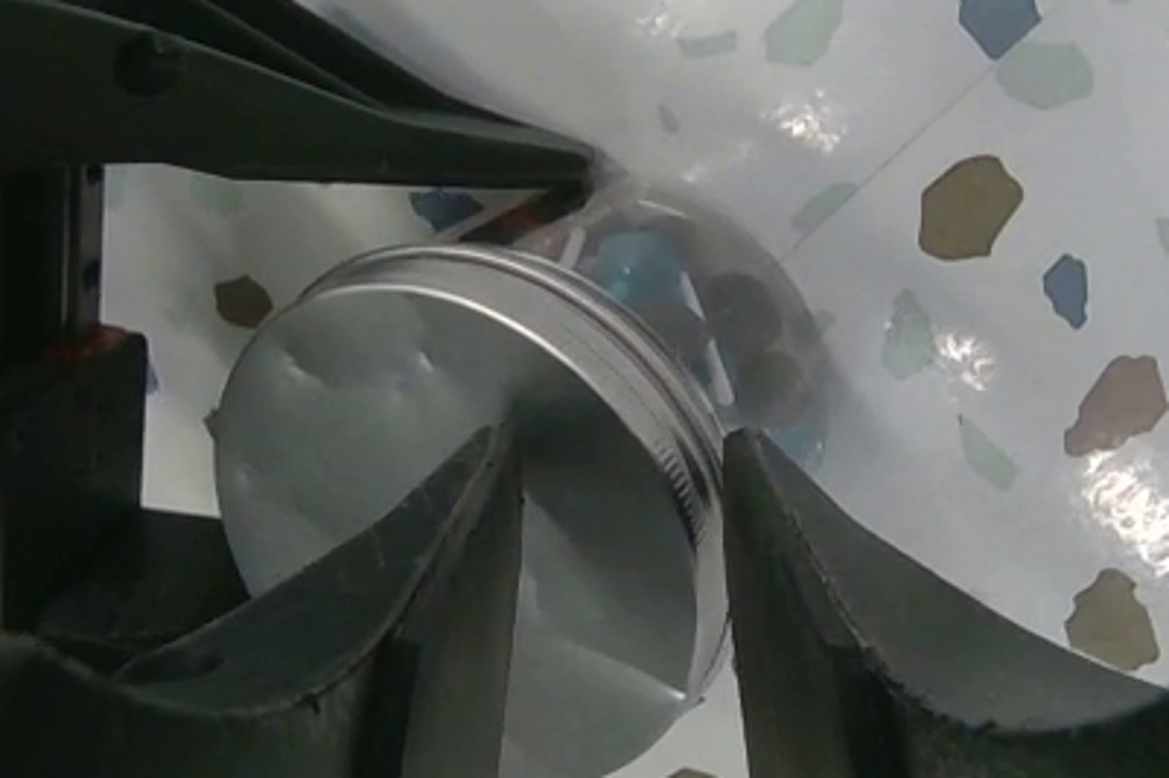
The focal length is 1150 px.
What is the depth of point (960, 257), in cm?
18.9
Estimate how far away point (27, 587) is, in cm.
19.3
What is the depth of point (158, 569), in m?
0.211
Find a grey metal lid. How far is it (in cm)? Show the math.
Pixel: (415, 348)
Edge pixels: (271, 321), (717, 664)
Span in pixels = √((717 − 271)² + (664 − 321)²) = 563 px
Physical span ≈ 7.9 cm
Depth = focal length × physical span ÷ span in pixels = 1150 × 7.9 ÷ 563 = 16.1 cm
